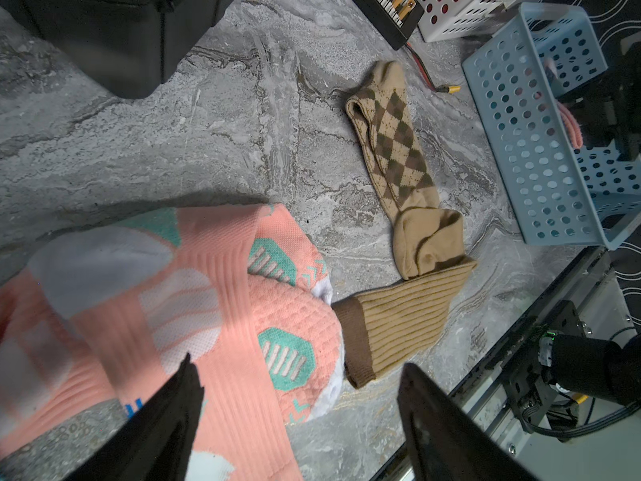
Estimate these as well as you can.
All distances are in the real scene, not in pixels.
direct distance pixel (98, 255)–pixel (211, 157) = 108 millimeters
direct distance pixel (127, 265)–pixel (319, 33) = 278 millimeters
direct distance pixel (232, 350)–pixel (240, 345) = 6 millimeters
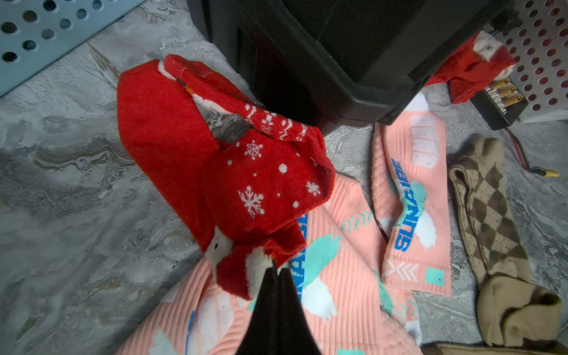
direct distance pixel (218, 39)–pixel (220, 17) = 31 millimeters
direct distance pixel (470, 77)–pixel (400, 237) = 212 millimeters
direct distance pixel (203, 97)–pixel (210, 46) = 109 millimeters
